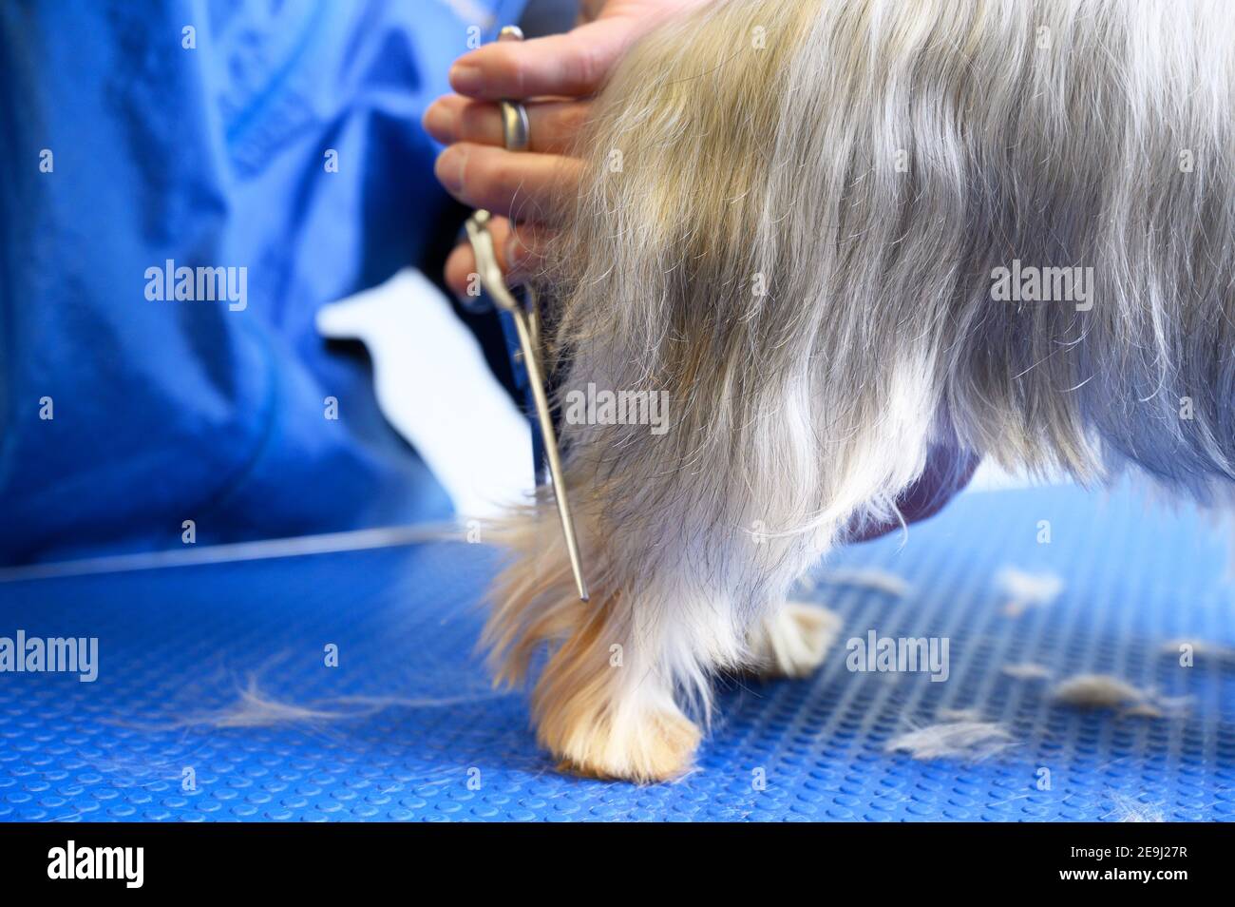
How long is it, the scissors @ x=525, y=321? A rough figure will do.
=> 185 millimeters
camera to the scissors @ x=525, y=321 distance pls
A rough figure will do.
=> 550 millimeters
